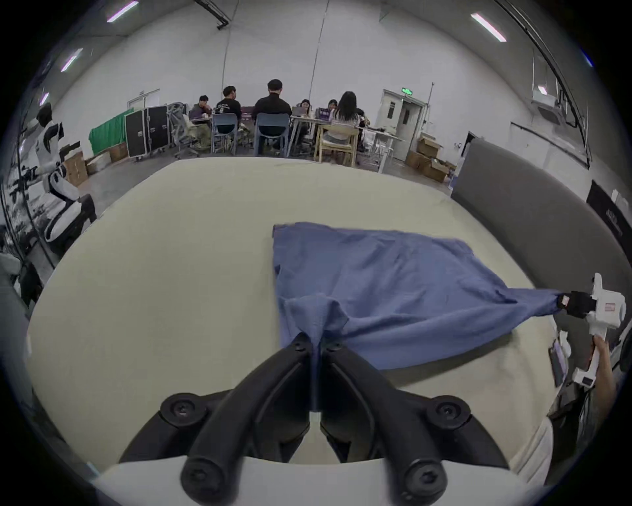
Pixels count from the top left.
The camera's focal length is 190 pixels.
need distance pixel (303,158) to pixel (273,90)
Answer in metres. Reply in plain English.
I'd say 1.49 metres.

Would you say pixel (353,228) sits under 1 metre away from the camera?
Yep.

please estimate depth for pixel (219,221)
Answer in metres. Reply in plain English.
Approximately 0.48 metres.

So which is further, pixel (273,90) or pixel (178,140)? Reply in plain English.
The farther one is pixel (178,140).

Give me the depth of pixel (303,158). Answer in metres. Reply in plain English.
Somewhere near 3.19 metres.

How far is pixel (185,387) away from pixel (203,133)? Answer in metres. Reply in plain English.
4.14 metres or so.

